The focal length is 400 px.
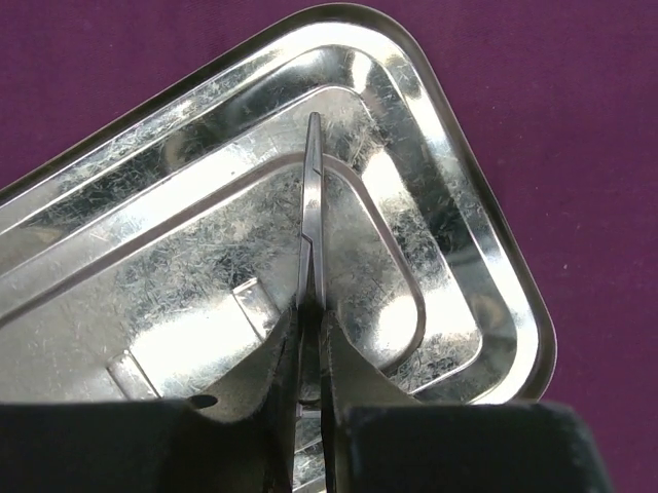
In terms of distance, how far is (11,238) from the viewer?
0.15m

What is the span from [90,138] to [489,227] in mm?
148

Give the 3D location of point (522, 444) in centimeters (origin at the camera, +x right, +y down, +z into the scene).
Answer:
(1.5, 1.5, 3.2)

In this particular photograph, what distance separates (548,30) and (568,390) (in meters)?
0.14

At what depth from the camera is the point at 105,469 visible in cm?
3.0

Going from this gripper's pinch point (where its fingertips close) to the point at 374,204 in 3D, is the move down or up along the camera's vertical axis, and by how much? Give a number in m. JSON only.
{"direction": "up", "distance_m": 0.041}

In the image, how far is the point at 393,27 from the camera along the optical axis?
0.13m

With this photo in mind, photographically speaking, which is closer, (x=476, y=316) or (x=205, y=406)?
(x=205, y=406)

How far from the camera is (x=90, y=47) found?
0.449ft

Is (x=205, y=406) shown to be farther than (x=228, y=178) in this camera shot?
No

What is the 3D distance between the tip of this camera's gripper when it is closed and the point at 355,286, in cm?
1.9

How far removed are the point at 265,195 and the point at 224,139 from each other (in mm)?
25

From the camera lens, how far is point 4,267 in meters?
0.15

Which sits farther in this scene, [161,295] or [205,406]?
[161,295]

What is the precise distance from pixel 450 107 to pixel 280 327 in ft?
0.31

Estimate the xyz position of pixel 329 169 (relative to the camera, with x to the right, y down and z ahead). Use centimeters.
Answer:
(-0.2, -2.9, 14.5)

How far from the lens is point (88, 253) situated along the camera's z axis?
15.1 cm

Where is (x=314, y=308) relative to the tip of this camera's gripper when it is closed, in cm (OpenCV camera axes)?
(0.0, -0.3, 0.0)

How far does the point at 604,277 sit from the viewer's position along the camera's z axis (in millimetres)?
154

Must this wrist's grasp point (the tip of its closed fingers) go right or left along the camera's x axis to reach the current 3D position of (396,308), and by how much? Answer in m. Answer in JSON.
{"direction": "right", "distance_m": 0.032}

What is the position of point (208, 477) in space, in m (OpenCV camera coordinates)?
(-0.015, 0.027, 0.048)

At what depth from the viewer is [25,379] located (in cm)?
16.1

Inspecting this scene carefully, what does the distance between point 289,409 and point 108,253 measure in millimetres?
95

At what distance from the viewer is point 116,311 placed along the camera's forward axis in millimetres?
155

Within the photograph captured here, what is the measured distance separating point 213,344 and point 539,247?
0.13m
